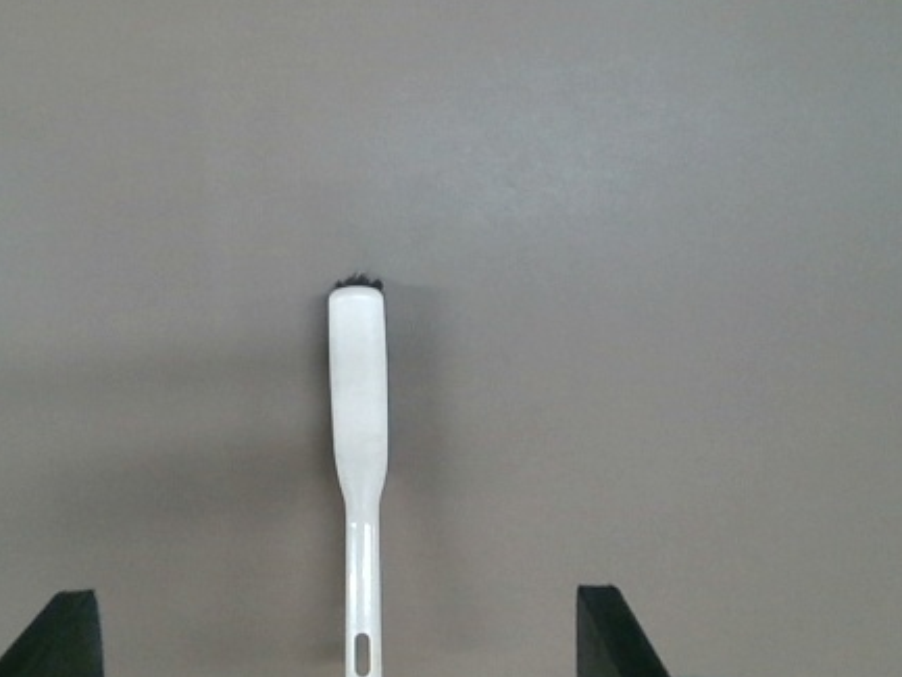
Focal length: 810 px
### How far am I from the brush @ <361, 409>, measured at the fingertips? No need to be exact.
about 393 mm

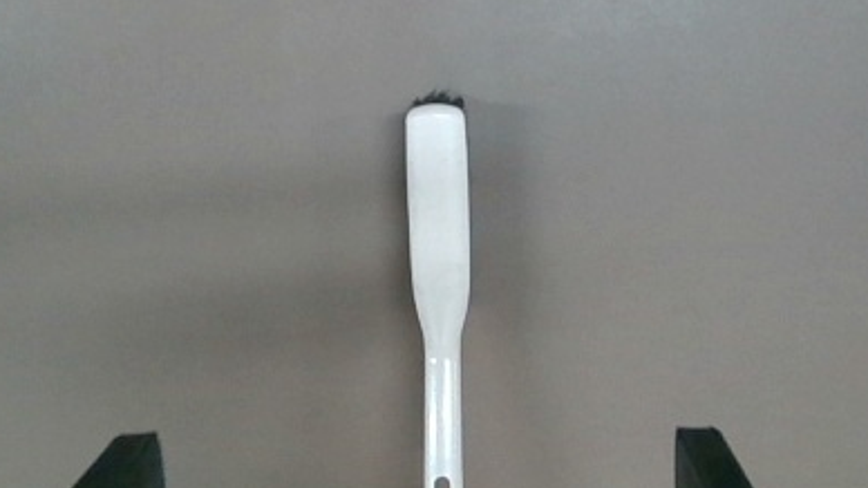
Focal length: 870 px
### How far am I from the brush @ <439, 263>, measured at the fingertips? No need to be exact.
about 394 mm

